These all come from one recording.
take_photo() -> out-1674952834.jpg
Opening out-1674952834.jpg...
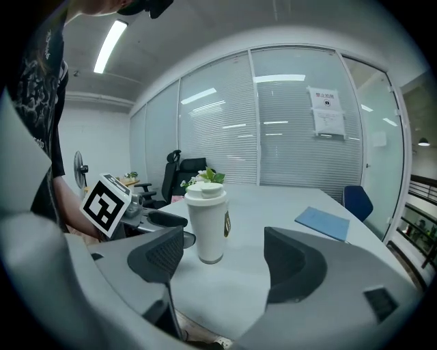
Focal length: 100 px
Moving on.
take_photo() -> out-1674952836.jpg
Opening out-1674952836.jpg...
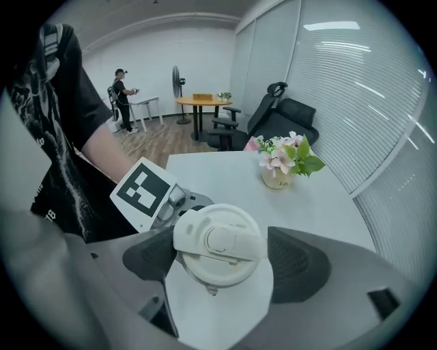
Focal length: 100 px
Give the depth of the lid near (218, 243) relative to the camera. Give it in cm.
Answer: 8.2
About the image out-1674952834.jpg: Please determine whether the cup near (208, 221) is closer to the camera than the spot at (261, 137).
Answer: yes
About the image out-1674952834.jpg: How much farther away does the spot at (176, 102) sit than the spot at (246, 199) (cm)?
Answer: 69.0
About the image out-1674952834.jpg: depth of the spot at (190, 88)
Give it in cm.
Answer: 119.1
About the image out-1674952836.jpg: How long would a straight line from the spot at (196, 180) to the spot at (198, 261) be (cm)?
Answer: 31.1
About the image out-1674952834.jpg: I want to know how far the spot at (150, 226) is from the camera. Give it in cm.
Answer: 13.9
